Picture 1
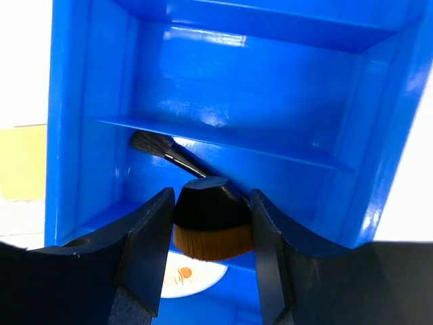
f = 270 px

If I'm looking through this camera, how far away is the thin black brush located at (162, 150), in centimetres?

22.9 cm.

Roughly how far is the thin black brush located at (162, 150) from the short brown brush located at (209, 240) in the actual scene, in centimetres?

12.1 cm.

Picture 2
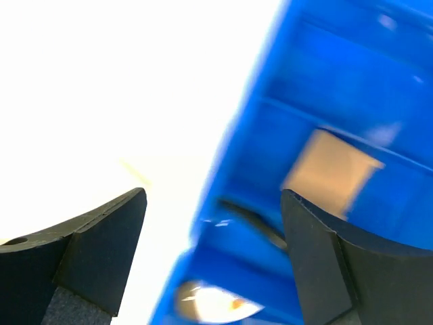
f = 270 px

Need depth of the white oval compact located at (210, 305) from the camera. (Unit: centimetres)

27.4 cm.

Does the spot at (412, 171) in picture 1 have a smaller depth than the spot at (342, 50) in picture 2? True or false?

True.

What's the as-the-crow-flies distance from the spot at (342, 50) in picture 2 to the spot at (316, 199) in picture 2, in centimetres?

14.3 cm.

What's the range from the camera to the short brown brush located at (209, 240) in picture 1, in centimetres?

12.7 cm.

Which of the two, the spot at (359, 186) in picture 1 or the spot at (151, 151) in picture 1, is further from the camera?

The spot at (151, 151) in picture 1.

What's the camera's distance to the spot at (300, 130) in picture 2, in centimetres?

26.1 cm.

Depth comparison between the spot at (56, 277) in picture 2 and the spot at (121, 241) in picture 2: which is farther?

The spot at (121, 241) in picture 2.

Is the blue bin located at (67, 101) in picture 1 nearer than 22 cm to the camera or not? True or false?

True.

